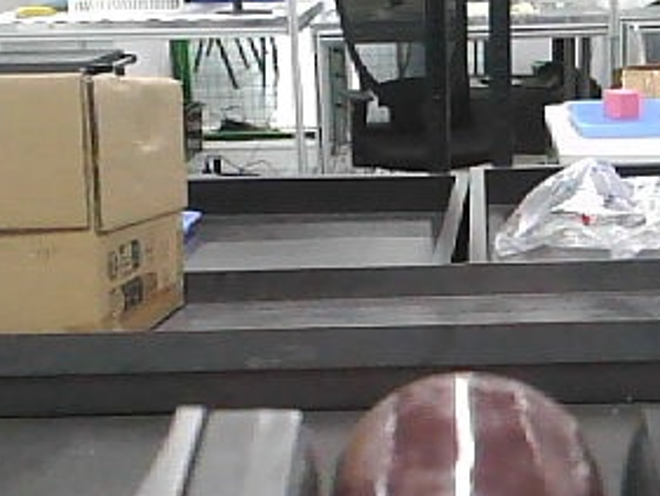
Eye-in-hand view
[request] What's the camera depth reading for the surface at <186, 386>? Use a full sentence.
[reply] The surface at <186, 386> has a depth from the camera of 1.01m.
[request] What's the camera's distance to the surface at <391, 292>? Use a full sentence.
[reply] Relative to the camera, the surface at <391, 292> sits at a depth of 1.22m.
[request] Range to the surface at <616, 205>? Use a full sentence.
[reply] The distance between the lens and the surface at <616, 205> is 1.64m.
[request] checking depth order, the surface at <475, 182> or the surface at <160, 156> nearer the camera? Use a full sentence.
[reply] Of the surface at <475, 182> and the surface at <160, 156>, the one in front from the camera's view is the surface at <160, 156>.
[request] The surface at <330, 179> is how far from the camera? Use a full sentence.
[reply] In camera coordinates, the surface at <330, 179> has a depth of 1.88m.
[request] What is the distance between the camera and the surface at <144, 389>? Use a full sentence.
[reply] Looking through the camera, the surface at <144, 389> is about 1.02m away.
